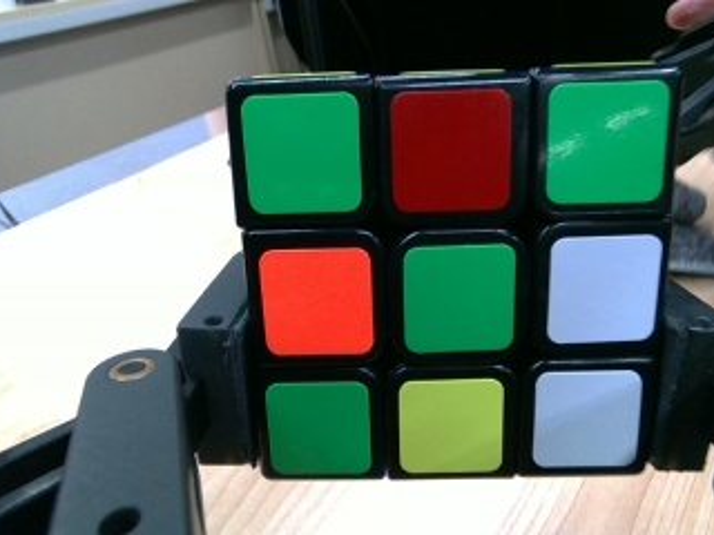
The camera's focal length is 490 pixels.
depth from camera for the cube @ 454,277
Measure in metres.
The cube @ 454,277 sits about 0.074 m away.

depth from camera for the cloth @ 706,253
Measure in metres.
The cloth @ 706,253 sits about 0.272 m away.

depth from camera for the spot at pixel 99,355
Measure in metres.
The spot at pixel 99,355 sits about 0.274 m away.

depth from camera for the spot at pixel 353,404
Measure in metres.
The spot at pixel 353,404 sits about 0.080 m away.

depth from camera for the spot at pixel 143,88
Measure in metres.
The spot at pixel 143,88 sits about 1.554 m away.

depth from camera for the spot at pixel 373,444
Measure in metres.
The spot at pixel 373,444 sits about 0.081 m away.

